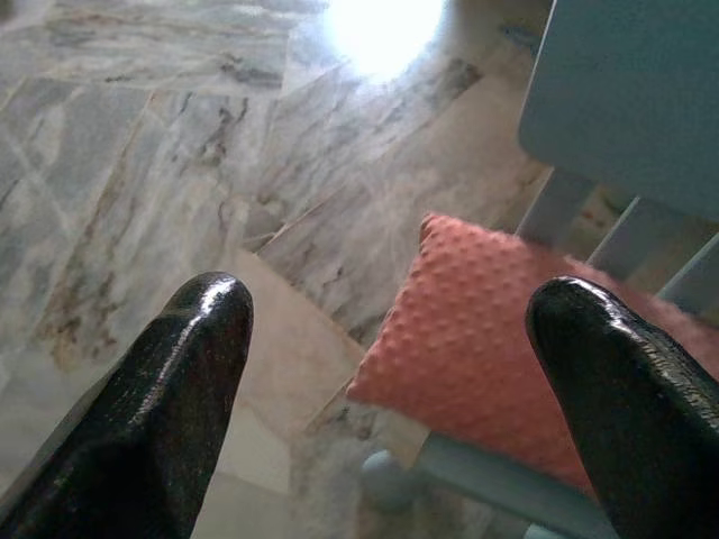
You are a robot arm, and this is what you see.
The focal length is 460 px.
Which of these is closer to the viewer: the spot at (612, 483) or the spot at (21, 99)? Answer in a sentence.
Between the spot at (612, 483) and the spot at (21, 99), the one closer to the camera is the spot at (612, 483).
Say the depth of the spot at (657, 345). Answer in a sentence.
The estimated depth of the spot at (657, 345) from the camera is 7.2 cm.
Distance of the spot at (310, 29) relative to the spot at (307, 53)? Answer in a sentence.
The 3D distance between the spot at (307, 53) and the spot at (310, 29) comes to 11.7 cm.
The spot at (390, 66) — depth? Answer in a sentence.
In camera coordinates, the spot at (390, 66) has a depth of 128.4 cm.
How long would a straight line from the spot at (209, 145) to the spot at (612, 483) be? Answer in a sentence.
The distance of the spot at (209, 145) from the spot at (612, 483) is about 111.9 cm.
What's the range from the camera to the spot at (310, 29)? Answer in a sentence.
In camera coordinates, the spot at (310, 29) has a depth of 135.0 cm.
